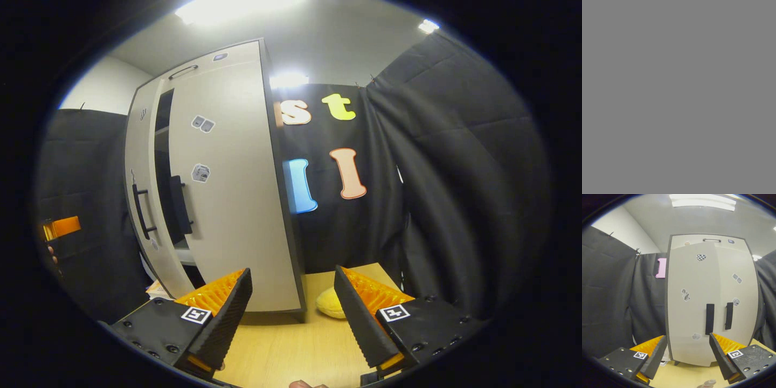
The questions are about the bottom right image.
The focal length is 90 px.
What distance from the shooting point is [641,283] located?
40.51 inches

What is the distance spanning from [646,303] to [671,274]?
2.241 feet

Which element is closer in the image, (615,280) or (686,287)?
(686,287)

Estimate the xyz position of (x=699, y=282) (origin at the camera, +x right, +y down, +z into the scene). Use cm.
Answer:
(9.6, -4.9, 39.9)

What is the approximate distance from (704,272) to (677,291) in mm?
169

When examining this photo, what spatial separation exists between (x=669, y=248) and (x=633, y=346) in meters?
1.240

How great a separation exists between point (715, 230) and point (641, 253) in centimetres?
203.8

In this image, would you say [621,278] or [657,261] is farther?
[657,261]

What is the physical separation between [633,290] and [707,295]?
0.942 metres

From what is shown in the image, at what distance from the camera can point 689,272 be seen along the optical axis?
0.418 metres

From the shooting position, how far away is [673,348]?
15.83 inches

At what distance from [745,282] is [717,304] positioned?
8.08 inches

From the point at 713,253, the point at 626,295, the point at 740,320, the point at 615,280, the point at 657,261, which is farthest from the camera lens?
the point at 657,261

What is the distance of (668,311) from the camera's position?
44.1 centimetres

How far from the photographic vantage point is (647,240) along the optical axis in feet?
6.123

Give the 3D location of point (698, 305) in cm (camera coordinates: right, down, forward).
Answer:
(9.3, 7.7, 39.1)

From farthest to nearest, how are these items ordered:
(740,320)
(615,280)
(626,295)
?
(626,295) > (615,280) > (740,320)

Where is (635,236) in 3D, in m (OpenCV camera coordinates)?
(-0.985, -1.340, 1.334)

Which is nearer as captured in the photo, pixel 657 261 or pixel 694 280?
pixel 694 280

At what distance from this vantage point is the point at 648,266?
1.098 meters

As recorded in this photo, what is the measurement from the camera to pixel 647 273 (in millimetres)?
1071

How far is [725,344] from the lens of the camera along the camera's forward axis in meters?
0.085

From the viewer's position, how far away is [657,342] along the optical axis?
11.0cm
